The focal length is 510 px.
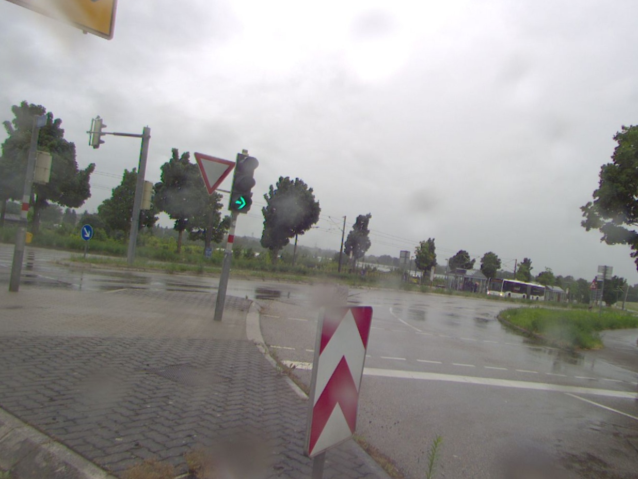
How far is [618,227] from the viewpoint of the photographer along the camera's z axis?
18978 millimetres

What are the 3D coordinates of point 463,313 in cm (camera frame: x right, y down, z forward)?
(682, 337, 2336)

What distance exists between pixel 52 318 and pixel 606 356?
1382cm

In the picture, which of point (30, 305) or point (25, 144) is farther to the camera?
point (25, 144)

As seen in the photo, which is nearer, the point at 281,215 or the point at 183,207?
the point at 183,207

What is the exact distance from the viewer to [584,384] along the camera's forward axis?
29.6 feet

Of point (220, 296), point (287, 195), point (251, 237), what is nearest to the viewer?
point (251, 237)

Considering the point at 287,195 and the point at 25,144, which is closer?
the point at 25,144

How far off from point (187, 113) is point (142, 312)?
3.78 metres

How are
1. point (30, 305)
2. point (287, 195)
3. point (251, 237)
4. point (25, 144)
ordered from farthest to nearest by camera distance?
point (287, 195) > point (25, 144) > point (251, 237) > point (30, 305)

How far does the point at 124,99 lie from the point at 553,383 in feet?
28.9

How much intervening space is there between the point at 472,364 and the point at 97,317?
6.78 m

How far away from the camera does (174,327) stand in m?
9.02

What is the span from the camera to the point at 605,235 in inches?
782

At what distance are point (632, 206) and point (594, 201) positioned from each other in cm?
246

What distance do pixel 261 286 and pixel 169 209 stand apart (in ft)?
79.1

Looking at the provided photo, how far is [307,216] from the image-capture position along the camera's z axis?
50.9 meters

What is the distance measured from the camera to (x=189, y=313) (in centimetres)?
1094

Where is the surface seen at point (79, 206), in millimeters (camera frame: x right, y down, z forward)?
(-18197, -2359, 41280)

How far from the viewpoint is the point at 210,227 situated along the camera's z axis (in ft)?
174

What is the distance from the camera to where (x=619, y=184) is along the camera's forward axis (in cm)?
1800

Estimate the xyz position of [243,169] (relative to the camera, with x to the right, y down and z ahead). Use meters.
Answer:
(-1.47, -1.31, 10.36)

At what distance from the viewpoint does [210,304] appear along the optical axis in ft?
42.3
